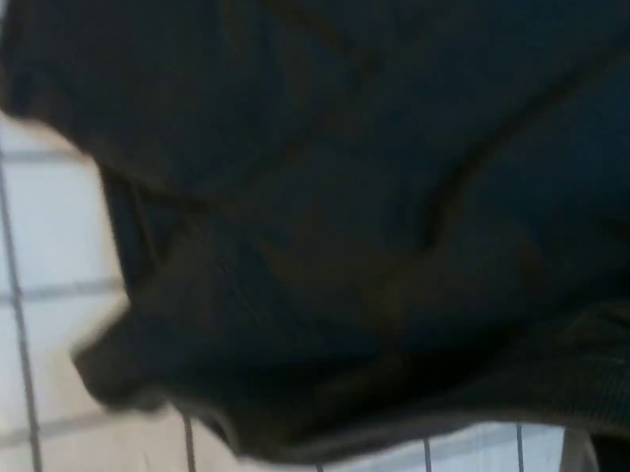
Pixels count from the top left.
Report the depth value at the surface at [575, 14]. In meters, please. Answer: roughly 0.30 m
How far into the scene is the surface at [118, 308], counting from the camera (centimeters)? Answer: roughly 23 cm
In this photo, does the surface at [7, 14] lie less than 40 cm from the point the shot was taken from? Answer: yes
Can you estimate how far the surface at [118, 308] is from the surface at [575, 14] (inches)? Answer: roughly 9 in
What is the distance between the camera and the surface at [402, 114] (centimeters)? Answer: roughly 27 cm
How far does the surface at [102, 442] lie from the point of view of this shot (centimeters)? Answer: roughly 23 cm
